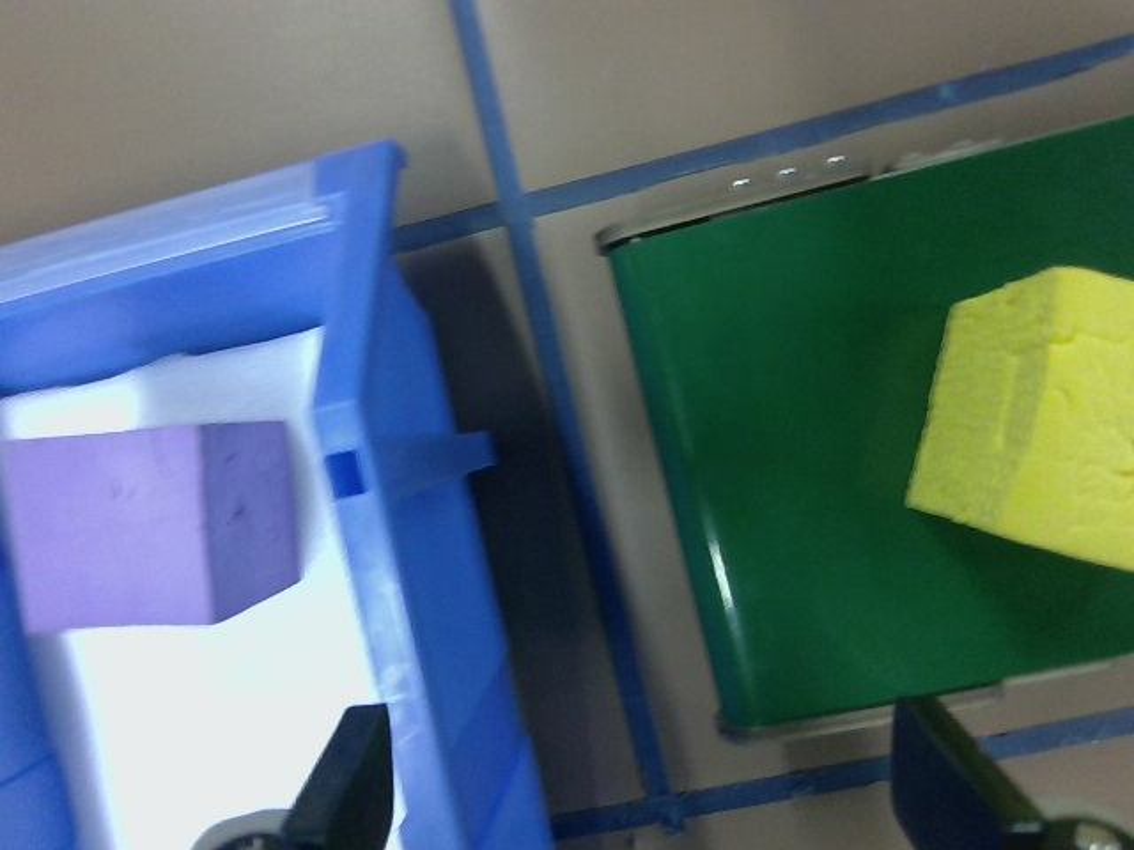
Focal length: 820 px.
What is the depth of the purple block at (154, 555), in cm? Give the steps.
True span: about 5.5 cm
Endpoints: (143, 431), (160, 623)
Span in the image = sqrt((160 - 143)^2 + (623 - 431)^2) = 193 px
Depth = focal length * true span / span in the image = 820 * 5.5 / 193 = 23.4 cm
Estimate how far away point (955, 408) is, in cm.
22.2
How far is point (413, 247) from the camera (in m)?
0.32
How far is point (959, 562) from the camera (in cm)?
23.2
